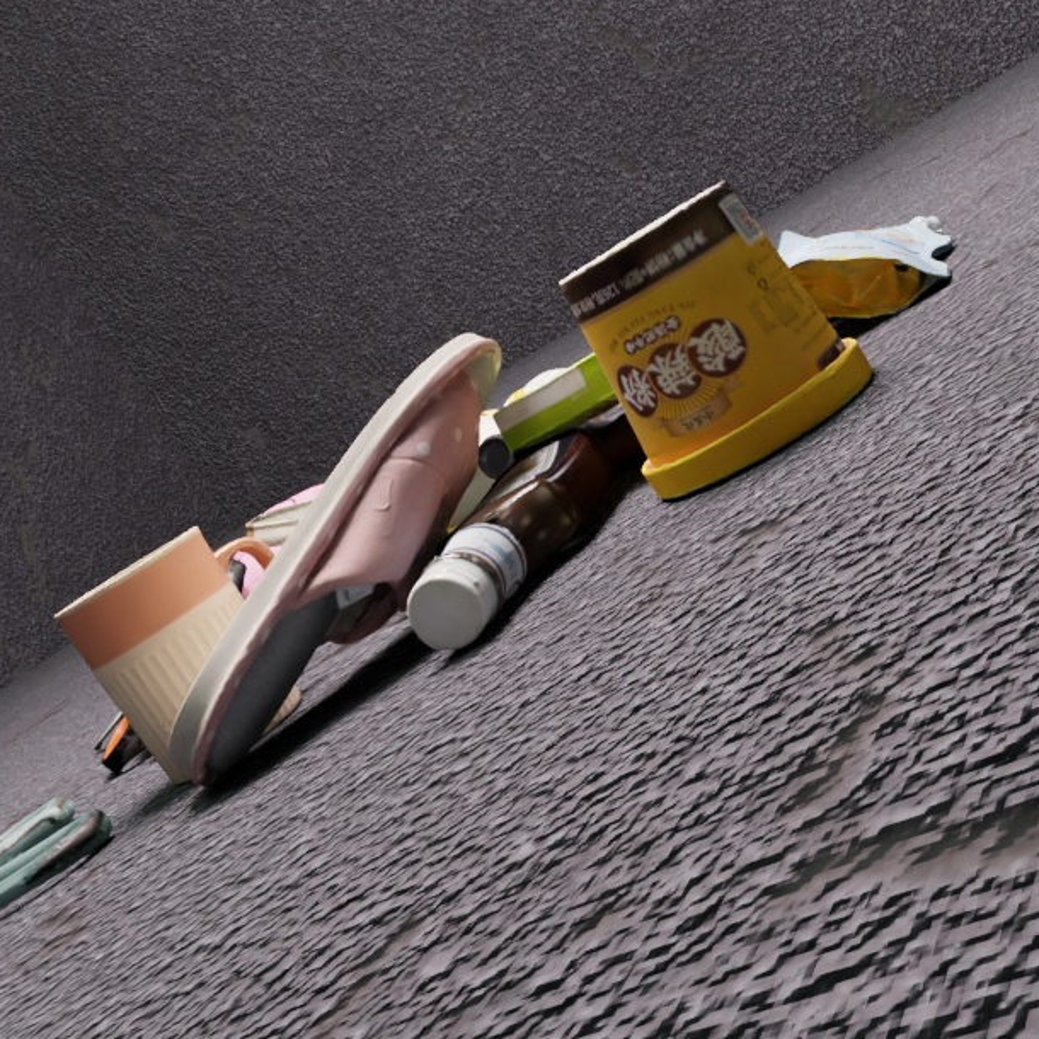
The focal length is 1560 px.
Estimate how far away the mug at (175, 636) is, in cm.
81.3
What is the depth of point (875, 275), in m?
0.927
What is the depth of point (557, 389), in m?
1.073
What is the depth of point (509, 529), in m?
0.742
